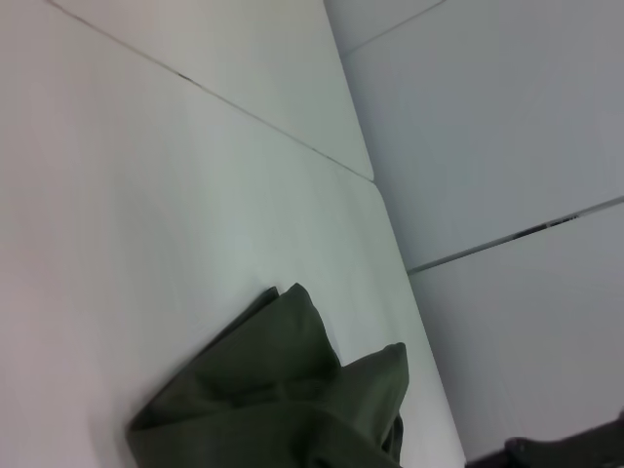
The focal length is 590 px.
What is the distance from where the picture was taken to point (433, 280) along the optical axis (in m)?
0.88

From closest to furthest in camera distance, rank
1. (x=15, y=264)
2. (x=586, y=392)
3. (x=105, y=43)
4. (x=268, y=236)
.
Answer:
(x=15, y=264) < (x=105, y=43) < (x=268, y=236) < (x=586, y=392)

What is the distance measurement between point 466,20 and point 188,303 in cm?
69.2

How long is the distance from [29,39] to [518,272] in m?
0.68

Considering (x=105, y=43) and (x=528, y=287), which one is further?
(x=528, y=287)

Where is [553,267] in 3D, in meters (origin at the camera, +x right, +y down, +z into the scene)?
(0.335, 0.040, 0.810)

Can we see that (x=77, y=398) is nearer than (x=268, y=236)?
Yes

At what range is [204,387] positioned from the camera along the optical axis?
0.36 metres

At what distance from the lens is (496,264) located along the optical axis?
2.765 ft

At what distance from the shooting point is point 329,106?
82.1 centimetres

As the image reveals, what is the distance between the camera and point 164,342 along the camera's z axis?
35.8cm

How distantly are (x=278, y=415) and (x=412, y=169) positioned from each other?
0.62 metres

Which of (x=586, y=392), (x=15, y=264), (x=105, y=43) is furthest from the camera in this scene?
(x=586, y=392)

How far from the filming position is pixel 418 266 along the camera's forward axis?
89.1cm

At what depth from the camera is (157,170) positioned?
0.41 meters

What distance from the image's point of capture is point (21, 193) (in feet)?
1.00

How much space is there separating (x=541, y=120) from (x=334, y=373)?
546 mm

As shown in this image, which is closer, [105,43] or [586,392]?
[105,43]

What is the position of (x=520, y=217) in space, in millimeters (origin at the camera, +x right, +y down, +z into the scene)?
(299, -28, 833)

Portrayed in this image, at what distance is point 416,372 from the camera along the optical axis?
74.9cm

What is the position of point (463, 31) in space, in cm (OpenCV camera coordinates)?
(23.4, -30.6, 88.8)

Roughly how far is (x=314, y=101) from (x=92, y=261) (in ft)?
1.63

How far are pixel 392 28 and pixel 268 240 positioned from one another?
56.0cm
